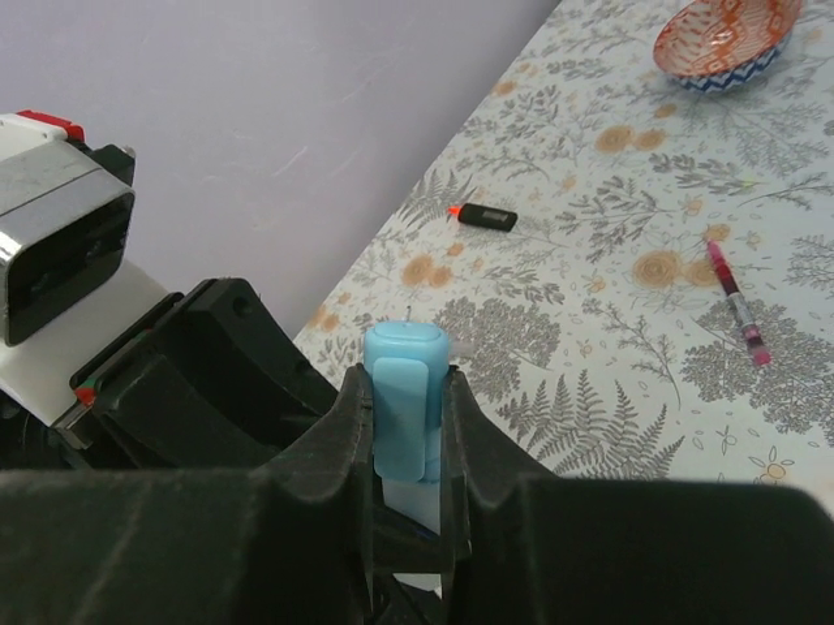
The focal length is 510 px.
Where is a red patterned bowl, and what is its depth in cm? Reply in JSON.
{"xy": [723, 33], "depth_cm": 50.4}
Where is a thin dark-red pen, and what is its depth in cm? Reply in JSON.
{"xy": [736, 302], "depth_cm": 38.6}
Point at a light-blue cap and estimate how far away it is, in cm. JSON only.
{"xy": [407, 391], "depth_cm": 13.4}
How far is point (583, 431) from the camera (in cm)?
41.6
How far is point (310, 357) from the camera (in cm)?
66.8
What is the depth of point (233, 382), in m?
0.179
